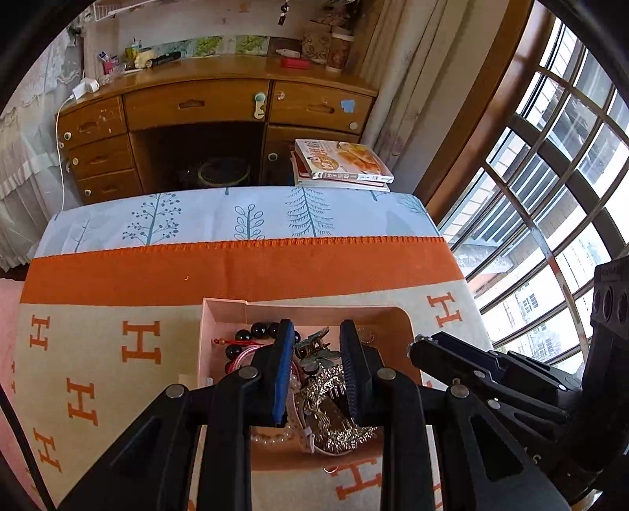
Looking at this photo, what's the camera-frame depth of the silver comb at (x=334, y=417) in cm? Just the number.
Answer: 15.8
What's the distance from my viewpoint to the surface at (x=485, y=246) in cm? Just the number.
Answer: 128.3
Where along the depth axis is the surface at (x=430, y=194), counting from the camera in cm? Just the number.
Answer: 68.6
